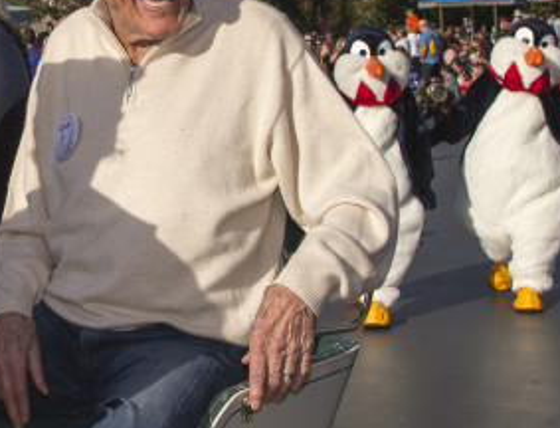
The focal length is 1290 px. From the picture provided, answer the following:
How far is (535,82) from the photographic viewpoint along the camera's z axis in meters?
7.01

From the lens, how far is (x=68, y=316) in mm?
2589

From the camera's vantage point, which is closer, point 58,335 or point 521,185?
point 58,335

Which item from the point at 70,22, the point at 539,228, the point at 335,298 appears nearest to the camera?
the point at 335,298

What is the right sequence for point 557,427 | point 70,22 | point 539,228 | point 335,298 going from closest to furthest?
point 335,298, point 70,22, point 557,427, point 539,228

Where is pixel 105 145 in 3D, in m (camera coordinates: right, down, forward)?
(-0.35, -0.14, 2.56)

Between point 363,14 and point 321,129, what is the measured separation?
45381 mm

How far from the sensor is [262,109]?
252 centimetres

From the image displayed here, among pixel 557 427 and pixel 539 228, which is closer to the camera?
pixel 557 427

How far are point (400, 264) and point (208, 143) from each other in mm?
4253

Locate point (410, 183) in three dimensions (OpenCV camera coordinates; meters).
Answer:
(0.69, -0.16, 6.81)

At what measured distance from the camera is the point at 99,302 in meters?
2.53

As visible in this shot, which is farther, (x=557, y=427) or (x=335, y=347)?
(x=557, y=427)

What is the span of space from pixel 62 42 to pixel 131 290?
2.02 feet

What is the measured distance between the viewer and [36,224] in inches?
106

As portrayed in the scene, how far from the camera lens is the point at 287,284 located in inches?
92.1

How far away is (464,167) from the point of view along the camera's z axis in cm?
734

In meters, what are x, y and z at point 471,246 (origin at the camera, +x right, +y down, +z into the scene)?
(1.31, 0.22, 8.85)

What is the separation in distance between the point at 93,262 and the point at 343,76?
4.47 meters

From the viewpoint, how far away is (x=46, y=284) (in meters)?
2.67

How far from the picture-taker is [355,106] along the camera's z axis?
6978 mm

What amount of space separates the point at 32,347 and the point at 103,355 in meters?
0.14

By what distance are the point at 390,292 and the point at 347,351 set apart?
4137 mm
